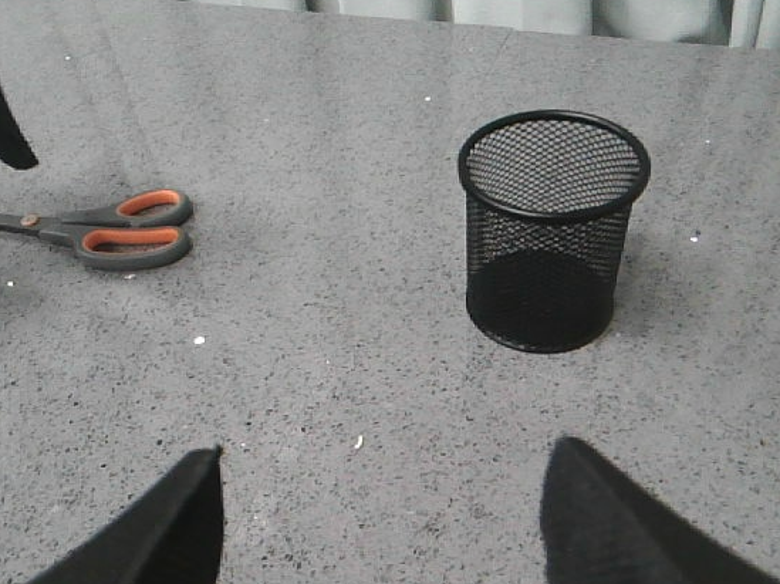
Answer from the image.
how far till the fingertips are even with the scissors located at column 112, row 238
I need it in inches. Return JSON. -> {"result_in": 14}
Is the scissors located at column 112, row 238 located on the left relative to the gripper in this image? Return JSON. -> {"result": true}
